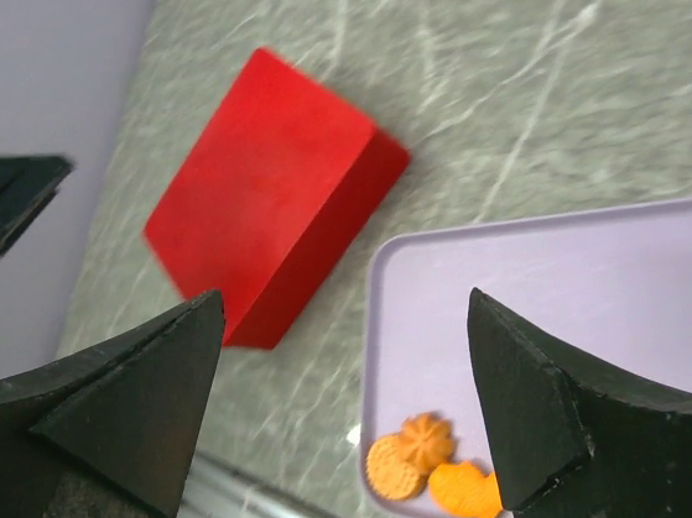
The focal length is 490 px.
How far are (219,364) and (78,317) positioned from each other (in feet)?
1.15

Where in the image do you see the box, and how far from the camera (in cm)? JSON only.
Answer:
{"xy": [264, 187], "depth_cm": 45.0}

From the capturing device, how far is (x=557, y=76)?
377 millimetres

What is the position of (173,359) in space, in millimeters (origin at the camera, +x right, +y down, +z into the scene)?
(-40, 23, 114)

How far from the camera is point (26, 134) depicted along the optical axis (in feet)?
2.42

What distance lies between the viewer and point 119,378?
0.09m

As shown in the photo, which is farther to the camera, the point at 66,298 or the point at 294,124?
the point at 66,298

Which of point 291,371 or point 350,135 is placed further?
point 291,371

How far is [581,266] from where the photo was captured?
33.4 cm

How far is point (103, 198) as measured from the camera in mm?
798

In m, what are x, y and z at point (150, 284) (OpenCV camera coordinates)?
(-0.261, 0.035, 0.657)

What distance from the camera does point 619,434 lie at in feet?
0.20

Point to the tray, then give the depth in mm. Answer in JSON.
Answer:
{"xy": [573, 284], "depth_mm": 334}

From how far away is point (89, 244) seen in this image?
0.79m

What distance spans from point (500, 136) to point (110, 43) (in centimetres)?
73.4

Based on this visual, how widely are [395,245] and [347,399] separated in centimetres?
14.2

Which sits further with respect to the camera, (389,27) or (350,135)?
(389,27)

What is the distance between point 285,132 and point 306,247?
0.11 metres

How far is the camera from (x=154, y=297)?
64.5cm
